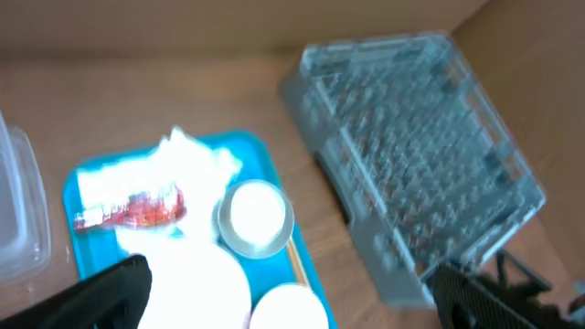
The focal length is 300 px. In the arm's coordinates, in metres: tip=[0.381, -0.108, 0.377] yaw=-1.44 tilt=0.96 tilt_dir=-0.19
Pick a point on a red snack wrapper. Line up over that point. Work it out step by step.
Red snack wrapper: pixel (149, 211)
Going straight down, the gripper lands at: (178, 294)
Error right in the image: about -0.056 m
Error up in the image: about 0.104 m
Image right, in the arm's axes = (cos(yaw), sin(yaw)) = (cos(-1.44), sin(-1.44)) = (0.130, -0.991)
Image up, in the arm's axes = (-sin(yaw), cos(yaw)) = (0.991, 0.130)
Move = error right * image right + error up * image up = -0.056 * (0.130, -0.991) + 0.104 * (0.991, 0.130) = (0.096, 0.069) m
Target = tip + move = (0.381, -0.108) + (0.096, 0.069) = (0.477, -0.039) m
Distance to move = sqrt(0.096^2 + 0.069^2) = 0.118 m
Lined up before the move (within 0.02 m)? 0.118 >= 0.02, so no
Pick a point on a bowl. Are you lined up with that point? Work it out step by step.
Bowl: pixel (247, 205)
Going straight down, the gripper lands at: (178, 294)
Error right in the image: about 0.064 m
Error up in the image: about 0.112 m
Image right, in the arm's axes = (cos(yaw), sin(yaw)) = (cos(-1.44), sin(-1.44)) = (0.130, -0.991)
Image up, in the arm's axes = (-sin(yaw), cos(yaw)) = (0.991, 0.130)
Move = error right * image right + error up * image up = 0.064 * (0.130, -0.991) + 0.112 * (0.991, 0.130) = (0.119, -0.049) m
Target = tip + move = (0.381, -0.108) + (0.119, -0.049) = (0.500, -0.157) m
Distance to move = sqrt(0.119^2 + (-0.049)^2) = 0.129 m
Lined up (within 0.02 m)? 0.129 >= 0.02, so no
